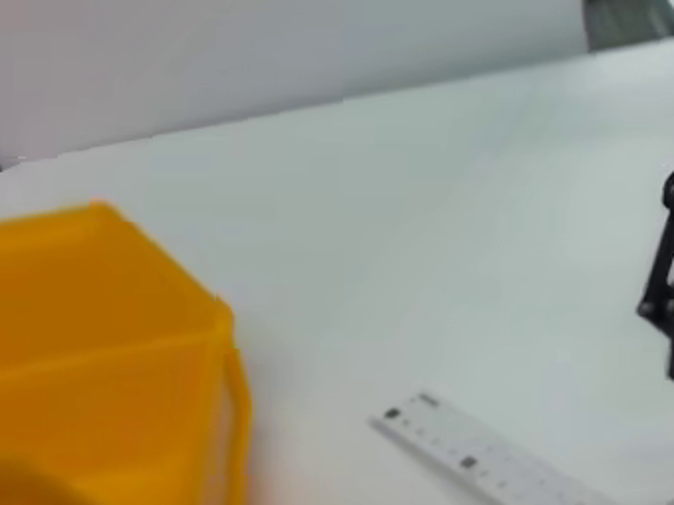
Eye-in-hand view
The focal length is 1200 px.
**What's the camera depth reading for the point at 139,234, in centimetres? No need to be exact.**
46

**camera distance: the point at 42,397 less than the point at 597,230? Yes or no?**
yes

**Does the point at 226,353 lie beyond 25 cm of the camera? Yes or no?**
yes

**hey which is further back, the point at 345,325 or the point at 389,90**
point at 389,90

